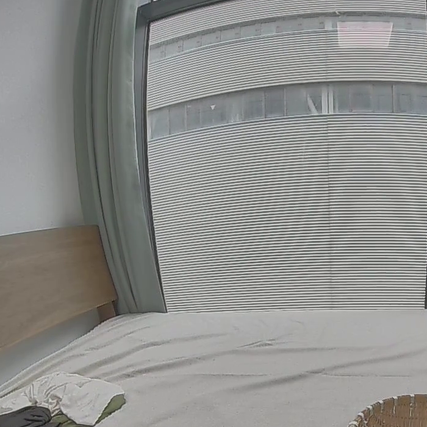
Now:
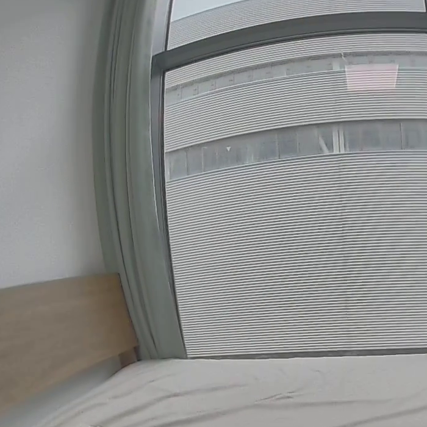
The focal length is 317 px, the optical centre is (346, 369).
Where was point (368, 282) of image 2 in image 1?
[351, 236]
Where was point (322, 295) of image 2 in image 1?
[305, 248]
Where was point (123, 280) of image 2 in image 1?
[102, 233]
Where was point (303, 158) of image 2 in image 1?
[290, 118]
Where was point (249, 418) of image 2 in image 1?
[228, 363]
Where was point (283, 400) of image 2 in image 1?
[263, 347]
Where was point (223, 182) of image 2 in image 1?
[207, 132]
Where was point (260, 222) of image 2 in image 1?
[243, 173]
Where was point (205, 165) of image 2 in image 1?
[188, 123]
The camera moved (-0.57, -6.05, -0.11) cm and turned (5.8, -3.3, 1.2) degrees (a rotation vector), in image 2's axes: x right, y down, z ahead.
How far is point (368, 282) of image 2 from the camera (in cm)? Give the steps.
In image 1: (351, 236)
Lens distortion: too large to triangulate
Estimated depth ≈ 144.4 cm
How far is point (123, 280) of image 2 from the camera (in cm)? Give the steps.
In image 1: (102, 233)
Lens distortion: too large to triangulate
Estimated depth ≈ 135.2 cm
